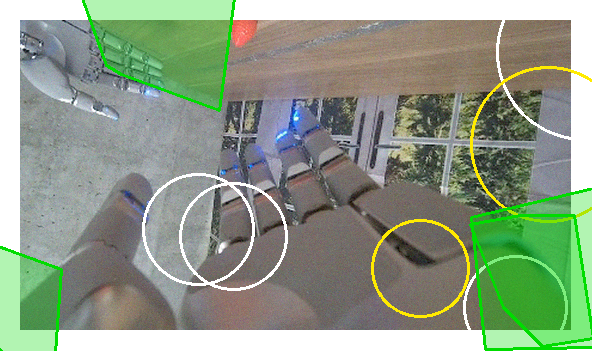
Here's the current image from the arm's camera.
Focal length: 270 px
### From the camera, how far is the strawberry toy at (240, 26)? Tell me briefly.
38.5 centimeters.

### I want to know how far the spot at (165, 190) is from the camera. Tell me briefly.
Around 95.3 centimeters.

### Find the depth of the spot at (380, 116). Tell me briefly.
It's roughly 64.4 centimeters from the lens.

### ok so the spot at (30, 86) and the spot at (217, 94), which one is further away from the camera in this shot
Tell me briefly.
It would be the spot at (217, 94).

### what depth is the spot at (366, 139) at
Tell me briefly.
Looks like 66.1 centimeters.

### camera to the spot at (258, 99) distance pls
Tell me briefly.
Around 92.3 centimeters.

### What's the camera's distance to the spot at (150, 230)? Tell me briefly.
Depth: 93.7 centimeters.

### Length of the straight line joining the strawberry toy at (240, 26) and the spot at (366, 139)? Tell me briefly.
Approximately 39.1 centimeters.

